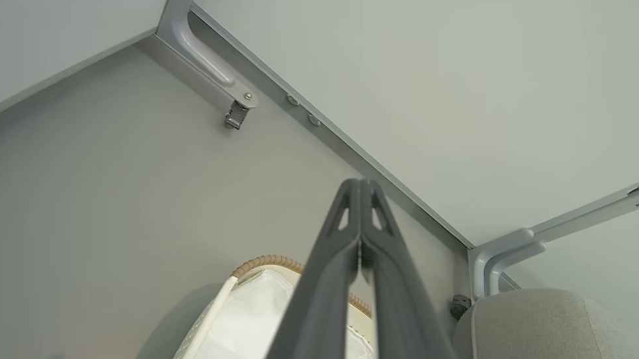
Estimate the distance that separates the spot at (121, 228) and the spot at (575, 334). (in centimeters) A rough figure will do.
They're about 73 centimeters apart.
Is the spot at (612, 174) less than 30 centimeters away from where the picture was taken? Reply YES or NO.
NO.
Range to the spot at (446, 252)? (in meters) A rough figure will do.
Close to 0.91 meters.
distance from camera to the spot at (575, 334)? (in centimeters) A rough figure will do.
Maybe 50 centimeters.
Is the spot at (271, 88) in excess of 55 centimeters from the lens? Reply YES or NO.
YES.
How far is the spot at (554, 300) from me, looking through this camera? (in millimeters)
Its depth is about 558 millimeters.
